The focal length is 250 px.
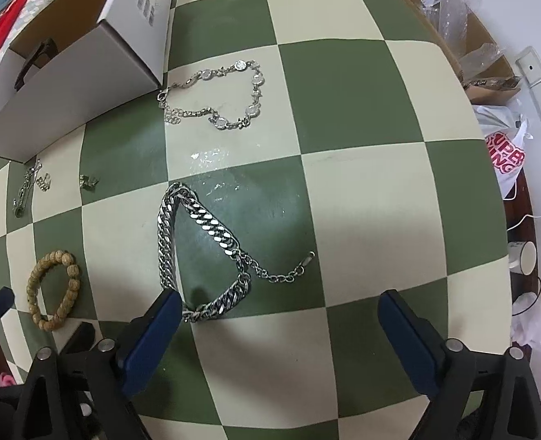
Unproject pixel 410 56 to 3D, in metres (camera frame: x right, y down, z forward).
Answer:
(0.095, -0.113, 0.126)

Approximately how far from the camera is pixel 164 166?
0.135 m

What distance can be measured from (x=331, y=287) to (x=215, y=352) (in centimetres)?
7.5

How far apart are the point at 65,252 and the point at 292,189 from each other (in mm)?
166

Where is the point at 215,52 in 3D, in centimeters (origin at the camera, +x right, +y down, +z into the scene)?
(-3.7, -11.0, 13.7)

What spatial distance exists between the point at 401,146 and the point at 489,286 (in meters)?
0.110

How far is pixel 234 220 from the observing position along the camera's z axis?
130 millimetres

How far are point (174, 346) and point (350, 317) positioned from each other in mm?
104

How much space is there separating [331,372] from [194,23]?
252mm

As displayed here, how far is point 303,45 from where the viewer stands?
5.20 inches

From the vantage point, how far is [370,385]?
0.118 meters

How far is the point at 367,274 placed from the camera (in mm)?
122

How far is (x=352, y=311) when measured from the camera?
4.81 inches

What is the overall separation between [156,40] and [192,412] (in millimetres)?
248

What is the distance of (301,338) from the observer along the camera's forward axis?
0.124 meters

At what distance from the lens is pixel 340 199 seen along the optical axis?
4.95 inches

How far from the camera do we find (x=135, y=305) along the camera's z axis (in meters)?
0.133

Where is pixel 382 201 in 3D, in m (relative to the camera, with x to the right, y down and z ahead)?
(0.059, -0.010, 0.124)
